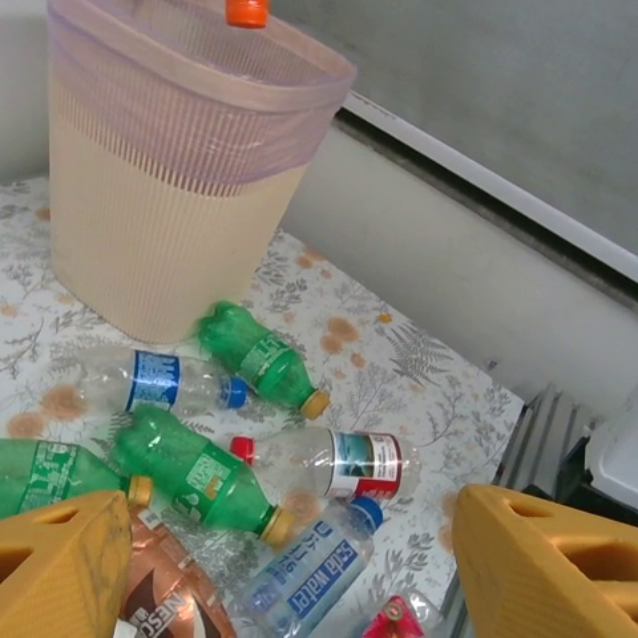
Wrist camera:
Q: Scanning the image column by column from left to right, which do you reach first, the blue label @ (156, 371) or the white-and-green label @ (49, 484)?
A: The white-and-green label.
Q: In the picture, is moving to the white-and-green label @ (49, 484) from the centre a move away from or towards the right edge?
A: Away from.
Q: Would moving the gripper left in the camera's view bring it closer to the blue label @ (156, 371)?
A: Yes.
Q: Sweeping upward from the bottom border of the picture, would the blue label @ (156, 371) be reached after the white-and-green label @ (49, 484)?
A: Yes.
